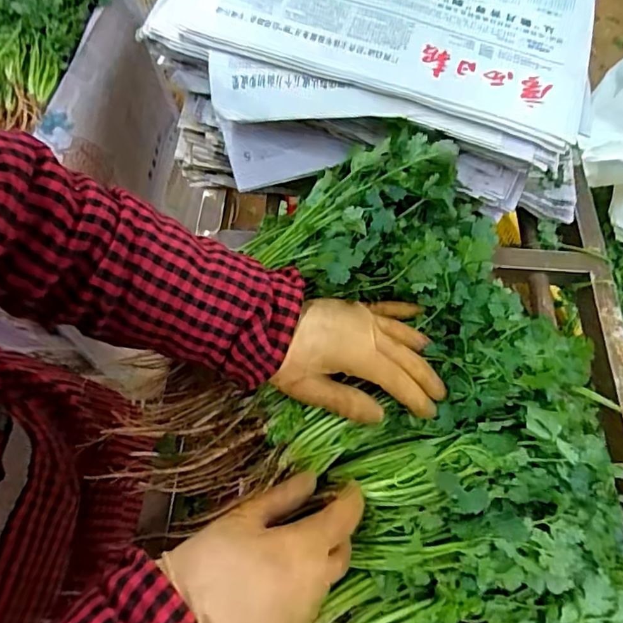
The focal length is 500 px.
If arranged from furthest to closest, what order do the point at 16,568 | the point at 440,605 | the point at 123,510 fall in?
the point at 123,510, the point at 16,568, the point at 440,605

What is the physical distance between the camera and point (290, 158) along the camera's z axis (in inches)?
19.88

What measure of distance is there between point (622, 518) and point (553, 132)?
341 millimetres

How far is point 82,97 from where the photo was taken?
588 millimetres

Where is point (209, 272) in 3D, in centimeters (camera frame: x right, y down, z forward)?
(-7.3, -3.1, 36.9)

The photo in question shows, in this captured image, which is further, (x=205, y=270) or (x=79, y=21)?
(x=79, y=21)

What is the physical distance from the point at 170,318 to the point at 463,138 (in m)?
0.30

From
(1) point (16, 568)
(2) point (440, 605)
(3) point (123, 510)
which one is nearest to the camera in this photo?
(2) point (440, 605)

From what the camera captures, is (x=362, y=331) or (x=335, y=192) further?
(x=335, y=192)

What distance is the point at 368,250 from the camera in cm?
40.3

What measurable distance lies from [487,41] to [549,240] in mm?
222

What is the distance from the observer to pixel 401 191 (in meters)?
0.42

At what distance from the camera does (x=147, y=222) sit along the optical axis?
0.36 meters

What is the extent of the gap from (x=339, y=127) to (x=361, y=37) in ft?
0.28

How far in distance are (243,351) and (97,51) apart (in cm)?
46.9

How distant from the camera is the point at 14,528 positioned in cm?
42.5

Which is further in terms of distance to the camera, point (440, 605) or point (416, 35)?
point (416, 35)

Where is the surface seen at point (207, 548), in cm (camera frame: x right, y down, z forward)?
(-6.1, 14.2, 31.8)

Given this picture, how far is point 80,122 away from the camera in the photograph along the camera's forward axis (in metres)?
0.59

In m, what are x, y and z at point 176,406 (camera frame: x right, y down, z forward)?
(-0.113, 0.079, 0.443)

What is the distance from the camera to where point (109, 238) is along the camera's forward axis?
0.34 m

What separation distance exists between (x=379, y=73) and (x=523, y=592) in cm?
44.7

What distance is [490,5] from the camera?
1.593 feet
